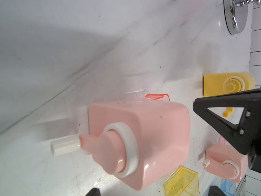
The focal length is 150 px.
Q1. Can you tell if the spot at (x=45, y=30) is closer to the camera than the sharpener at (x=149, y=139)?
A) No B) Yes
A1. A

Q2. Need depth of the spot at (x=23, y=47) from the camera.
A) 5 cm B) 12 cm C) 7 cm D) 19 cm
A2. B

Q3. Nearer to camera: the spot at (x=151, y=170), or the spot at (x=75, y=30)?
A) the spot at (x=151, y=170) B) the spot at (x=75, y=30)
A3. A

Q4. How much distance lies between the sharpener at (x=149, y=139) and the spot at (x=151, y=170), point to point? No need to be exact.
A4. 2 cm

